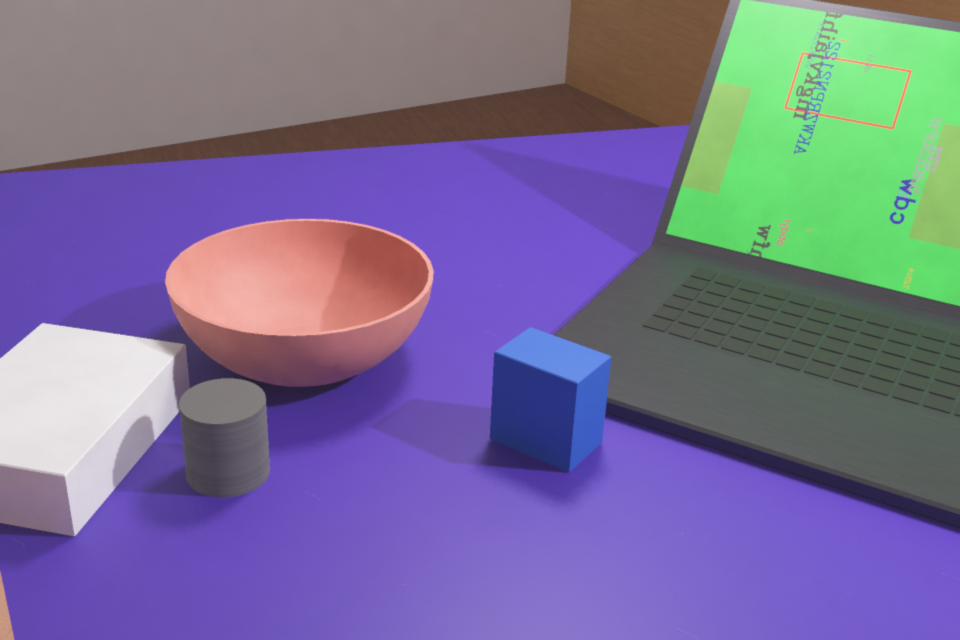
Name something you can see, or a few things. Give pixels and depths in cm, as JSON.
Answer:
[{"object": "block", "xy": [549, 398], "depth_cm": 65.5}, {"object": "bowl", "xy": [300, 298], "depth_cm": 81.6}]

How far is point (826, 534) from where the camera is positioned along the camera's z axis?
0.627m

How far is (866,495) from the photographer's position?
65.5 cm

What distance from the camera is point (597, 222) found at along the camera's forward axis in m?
0.993

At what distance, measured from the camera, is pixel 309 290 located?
81.9 centimetres

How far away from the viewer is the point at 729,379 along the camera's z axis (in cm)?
74.5

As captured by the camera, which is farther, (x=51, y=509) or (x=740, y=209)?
(x=740, y=209)

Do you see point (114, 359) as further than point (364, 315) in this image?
No

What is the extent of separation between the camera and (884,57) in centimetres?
88.5

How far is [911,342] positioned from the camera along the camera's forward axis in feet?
2.613

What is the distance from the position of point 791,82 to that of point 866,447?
34.9 centimetres

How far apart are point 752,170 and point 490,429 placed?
353 mm

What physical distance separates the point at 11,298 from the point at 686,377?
0.482 m

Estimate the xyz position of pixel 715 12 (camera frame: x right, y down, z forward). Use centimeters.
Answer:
(70.8, -92.4, 345.9)

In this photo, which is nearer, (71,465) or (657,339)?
(71,465)

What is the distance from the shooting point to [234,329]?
673mm

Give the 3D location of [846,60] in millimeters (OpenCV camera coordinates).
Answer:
(285, -202, 896)

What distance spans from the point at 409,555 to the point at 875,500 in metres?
0.268
